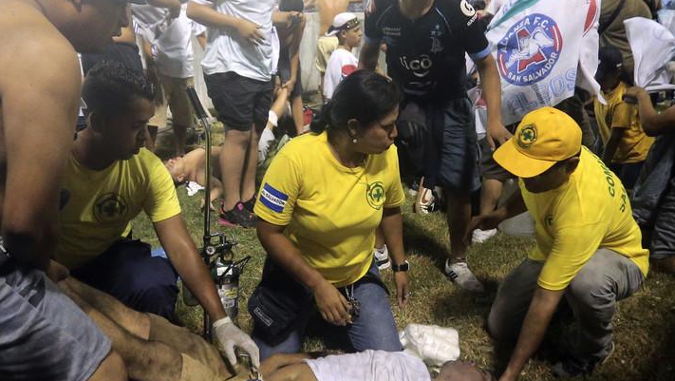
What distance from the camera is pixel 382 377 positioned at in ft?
7.87

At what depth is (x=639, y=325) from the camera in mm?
3188

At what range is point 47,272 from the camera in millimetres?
2071

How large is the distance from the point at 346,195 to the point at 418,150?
1317mm

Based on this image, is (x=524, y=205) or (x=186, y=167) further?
(x=186, y=167)

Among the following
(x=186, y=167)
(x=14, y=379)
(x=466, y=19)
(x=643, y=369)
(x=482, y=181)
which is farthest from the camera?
(x=186, y=167)

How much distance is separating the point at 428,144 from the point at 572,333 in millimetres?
1590

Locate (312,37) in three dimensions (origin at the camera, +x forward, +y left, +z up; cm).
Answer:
(1056, 43, 297)

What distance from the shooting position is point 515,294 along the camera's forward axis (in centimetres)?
299

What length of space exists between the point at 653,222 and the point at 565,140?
2.36 metres

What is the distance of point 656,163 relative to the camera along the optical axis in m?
3.77

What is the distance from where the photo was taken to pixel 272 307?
9.74 ft

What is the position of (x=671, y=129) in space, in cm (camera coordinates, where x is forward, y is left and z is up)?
(352, -235, 43)

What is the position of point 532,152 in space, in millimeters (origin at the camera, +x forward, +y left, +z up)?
(2405, -910, 177)

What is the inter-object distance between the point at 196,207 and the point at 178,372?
3.51 meters

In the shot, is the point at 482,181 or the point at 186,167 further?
the point at 186,167

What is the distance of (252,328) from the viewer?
3.42m

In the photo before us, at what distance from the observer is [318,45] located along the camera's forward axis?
8.44 meters

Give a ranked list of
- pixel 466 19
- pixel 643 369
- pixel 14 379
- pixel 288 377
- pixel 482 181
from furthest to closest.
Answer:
1. pixel 482 181
2. pixel 466 19
3. pixel 643 369
4. pixel 288 377
5. pixel 14 379

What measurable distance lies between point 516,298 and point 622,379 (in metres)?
0.70

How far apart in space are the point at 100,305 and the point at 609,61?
436 cm

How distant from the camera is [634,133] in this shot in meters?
4.64
